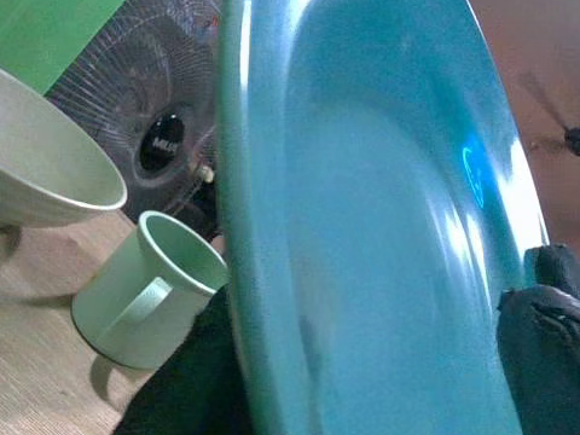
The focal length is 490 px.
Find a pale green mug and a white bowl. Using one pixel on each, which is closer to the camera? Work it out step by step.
Pale green mug: pixel (134, 312), depth ≈ 29.0 cm
White bowl: pixel (35, 172), depth ≈ 36.9 cm
Comparison: 29.0 < 36.9
Closer: pale green mug
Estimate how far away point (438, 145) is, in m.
0.17
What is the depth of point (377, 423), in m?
0.11
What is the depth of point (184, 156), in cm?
79.1
